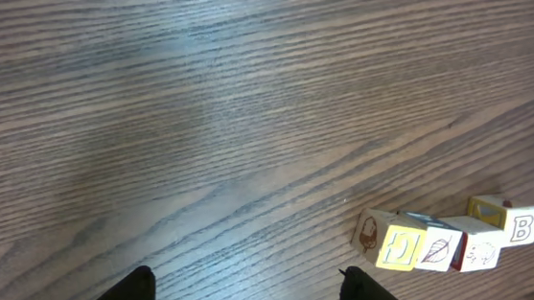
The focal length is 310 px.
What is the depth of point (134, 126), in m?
0.175
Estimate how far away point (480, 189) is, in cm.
24.0
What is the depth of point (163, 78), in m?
0.172
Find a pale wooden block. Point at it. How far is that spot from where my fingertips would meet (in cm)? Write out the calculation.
Where the fingertips would meet: pixel (240, 283), depth: about 9.5 cm
Pale wooden block: pixel (477, 252), depth: about 21.4 cm
Forward = object depth - fingertip depth = 21.4 - 9.5 = 11.9 cm
Right of the fingertips: about 16.4 cm
Down from the fingertips: about 2.2 cm
Straight-line distance = sqrt(forward^2 + right^2 + down^2) = sqrt(11.9^2 + 16.4^2 + 2.2^2) = 20.4 cm
